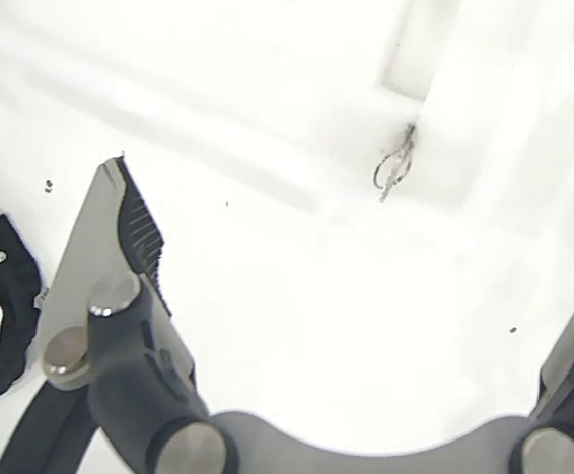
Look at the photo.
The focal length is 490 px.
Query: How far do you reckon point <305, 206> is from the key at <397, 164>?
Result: The real-world distance between point <305, 206> and the key at <397, 164> is approximately 8.1 centimeters.
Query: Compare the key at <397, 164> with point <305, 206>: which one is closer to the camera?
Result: Measured from the camera, the closer of the key at <397, 164> and point <305, 206> is the key at <397, 164>.
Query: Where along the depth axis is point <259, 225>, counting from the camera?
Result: In camera coordinates, point <259, 225> has a depth of 29.9 centimeters.
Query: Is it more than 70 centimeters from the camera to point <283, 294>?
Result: no
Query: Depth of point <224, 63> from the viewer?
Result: The distance between the lens and point <224, 63> is 23.4 centimeters.
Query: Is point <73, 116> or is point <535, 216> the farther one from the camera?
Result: Between point <73, 116> and point <535, 216>, the object deeper in the scene is point <73, 116>.
